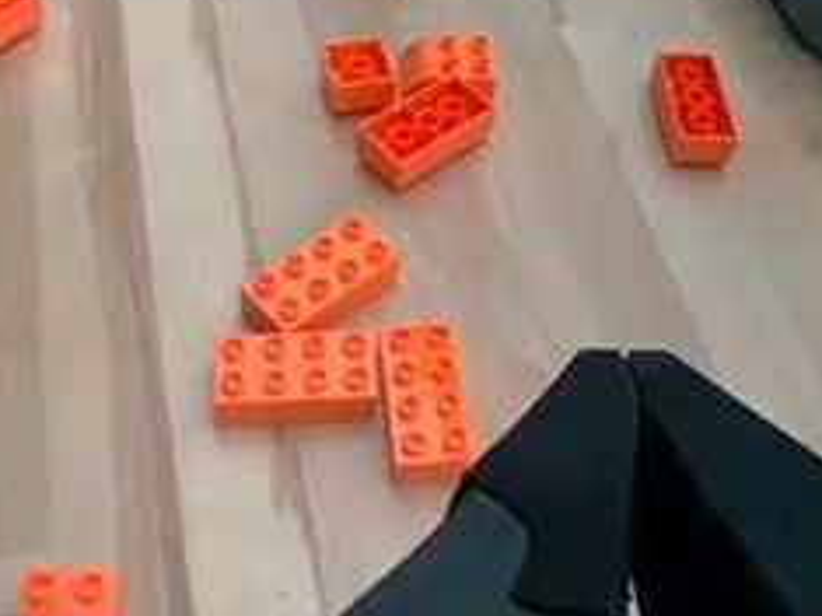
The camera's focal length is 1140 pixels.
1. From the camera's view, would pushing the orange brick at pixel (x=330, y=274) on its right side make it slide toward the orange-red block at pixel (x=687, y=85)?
no
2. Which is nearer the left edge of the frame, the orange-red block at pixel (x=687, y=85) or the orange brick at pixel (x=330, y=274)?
the orange brick
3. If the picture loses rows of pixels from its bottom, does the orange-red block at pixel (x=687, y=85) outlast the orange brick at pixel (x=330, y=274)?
yes
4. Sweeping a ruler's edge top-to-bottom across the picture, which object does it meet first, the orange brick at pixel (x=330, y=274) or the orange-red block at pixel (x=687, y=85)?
the orange-red block
